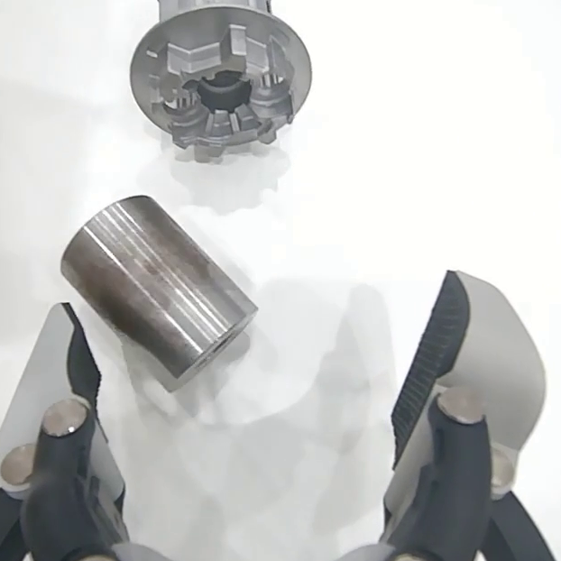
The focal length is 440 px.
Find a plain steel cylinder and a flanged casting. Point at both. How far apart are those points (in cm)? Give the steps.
Plain steel cylinder: pixel (157, 318), depth ≈ 12.4 cm
Flanged casting: pixel (218, 68), depth ≈ 12.7 cm
Gap across the image ≈ 7.6 cm
Depth gap = 12.7 - 12.4 = 0.3 cm
Distance = √(gap across the image² + depth gap²) = √(7.6² + 0.3²) = 7.6 cm
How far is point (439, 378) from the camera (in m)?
0.090
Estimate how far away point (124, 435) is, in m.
0.149
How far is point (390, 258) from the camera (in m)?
0.166
